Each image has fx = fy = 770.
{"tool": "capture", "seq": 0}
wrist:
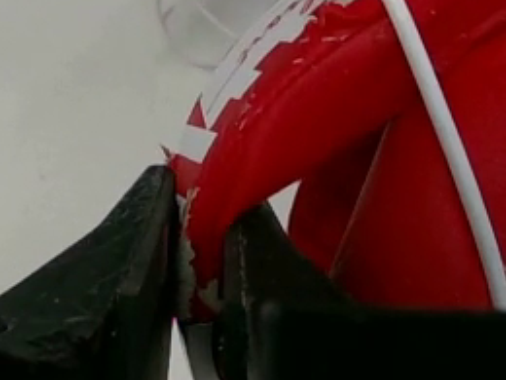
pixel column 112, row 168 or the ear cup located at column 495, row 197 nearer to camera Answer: ear cup located at column 495, row 197
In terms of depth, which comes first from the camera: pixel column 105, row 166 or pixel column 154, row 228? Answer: pixel column 154, row 228
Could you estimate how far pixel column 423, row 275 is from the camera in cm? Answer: 11.5
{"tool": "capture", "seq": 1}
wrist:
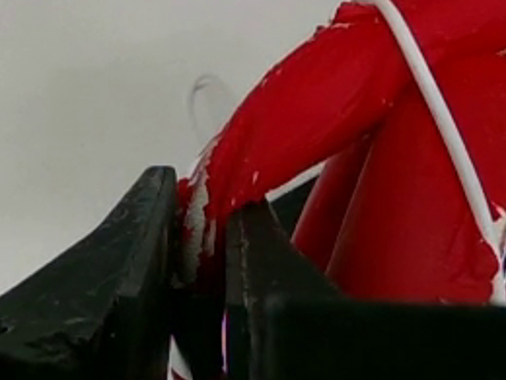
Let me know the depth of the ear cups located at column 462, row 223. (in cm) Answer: 11.9
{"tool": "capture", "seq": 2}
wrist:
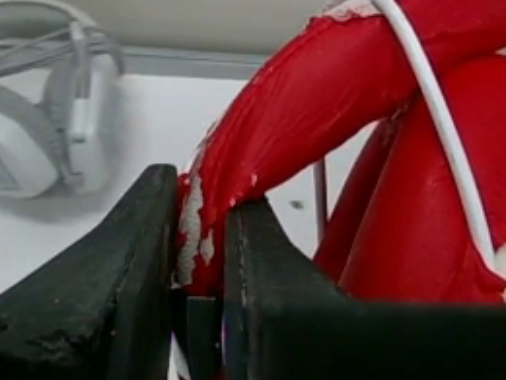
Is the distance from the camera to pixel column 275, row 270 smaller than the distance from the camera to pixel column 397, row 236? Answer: Yes
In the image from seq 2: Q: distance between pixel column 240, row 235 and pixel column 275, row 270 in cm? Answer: 2.0
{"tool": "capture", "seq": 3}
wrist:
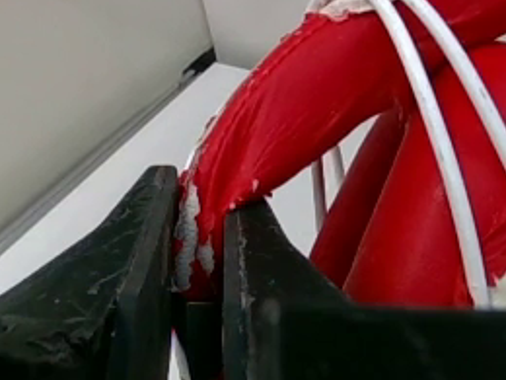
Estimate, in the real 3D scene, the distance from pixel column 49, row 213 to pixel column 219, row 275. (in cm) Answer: 84.0
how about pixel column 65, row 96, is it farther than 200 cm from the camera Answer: No
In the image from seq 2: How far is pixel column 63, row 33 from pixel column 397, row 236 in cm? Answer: 55.2
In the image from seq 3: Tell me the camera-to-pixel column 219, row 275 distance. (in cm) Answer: 12.6
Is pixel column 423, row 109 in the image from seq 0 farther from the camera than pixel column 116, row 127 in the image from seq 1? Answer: No
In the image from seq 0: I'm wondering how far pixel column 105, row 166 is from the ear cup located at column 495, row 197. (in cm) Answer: 30.1
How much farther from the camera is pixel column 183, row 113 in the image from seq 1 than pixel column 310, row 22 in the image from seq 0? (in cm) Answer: 36.0
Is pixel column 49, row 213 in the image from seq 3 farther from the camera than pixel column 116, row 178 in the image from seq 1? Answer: Yes
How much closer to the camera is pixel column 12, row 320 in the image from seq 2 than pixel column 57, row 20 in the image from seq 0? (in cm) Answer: 34.1
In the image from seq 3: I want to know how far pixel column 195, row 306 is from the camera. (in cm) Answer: 12.5
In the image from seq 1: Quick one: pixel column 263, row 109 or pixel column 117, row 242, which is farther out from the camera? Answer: pixel column 263, row 109
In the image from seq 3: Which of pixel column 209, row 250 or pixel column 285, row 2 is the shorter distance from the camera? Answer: pixel column 209, row 250
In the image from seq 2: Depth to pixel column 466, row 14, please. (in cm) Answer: 12.8
